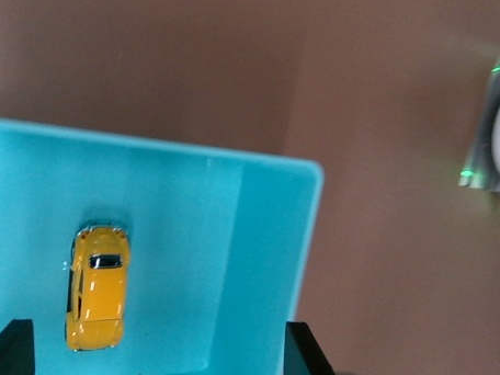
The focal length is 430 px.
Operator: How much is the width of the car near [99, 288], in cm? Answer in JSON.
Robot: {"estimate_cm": 5}
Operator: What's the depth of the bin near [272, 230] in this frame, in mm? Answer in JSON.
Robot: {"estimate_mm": 352}
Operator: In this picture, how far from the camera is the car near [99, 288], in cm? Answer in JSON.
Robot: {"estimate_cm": 33}
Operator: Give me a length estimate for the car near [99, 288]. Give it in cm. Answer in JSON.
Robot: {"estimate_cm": 10}
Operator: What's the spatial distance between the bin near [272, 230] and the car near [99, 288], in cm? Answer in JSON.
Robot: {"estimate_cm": 15}
